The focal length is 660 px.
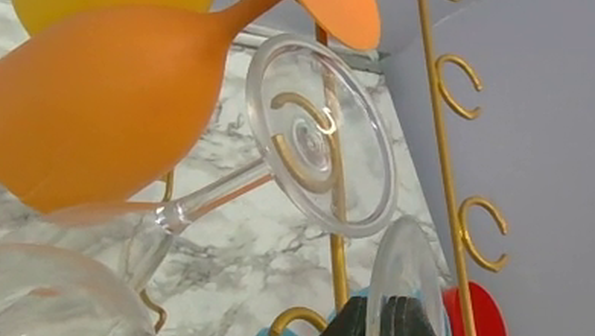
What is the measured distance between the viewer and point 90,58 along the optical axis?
28.7 centimetres

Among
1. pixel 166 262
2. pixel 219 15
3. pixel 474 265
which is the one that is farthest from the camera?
pixel 474 265

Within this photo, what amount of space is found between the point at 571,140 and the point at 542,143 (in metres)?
0.039

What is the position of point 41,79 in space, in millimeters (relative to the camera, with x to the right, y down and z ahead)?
(-102, -35, 292)

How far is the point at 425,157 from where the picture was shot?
91.2cm

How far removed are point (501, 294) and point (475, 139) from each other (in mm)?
214

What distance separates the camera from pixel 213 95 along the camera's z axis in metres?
0.301

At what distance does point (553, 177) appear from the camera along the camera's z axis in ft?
2.617

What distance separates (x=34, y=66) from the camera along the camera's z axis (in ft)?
0.972

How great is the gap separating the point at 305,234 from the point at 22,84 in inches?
17.07

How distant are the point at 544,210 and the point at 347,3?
2.054ft

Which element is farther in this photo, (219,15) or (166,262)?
(166,262)

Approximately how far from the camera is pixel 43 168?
11.79 inches

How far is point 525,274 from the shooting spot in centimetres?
82.1

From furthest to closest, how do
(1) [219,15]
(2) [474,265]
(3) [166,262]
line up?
(2) [474,265], (3) [166,262], (1) [219,15]

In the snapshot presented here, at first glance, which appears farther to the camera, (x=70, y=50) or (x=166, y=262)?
(x=166, y=262)

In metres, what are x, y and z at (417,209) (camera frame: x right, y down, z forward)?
(0.160, 0.055, 0.861)

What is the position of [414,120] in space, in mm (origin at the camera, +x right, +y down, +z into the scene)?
(168, -66, 933)

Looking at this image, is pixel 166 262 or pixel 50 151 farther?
pixel 166 262

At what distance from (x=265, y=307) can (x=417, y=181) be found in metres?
0.344

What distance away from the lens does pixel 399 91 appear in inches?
37.67

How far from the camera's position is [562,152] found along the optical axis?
0.790 meters

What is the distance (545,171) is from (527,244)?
0.098m
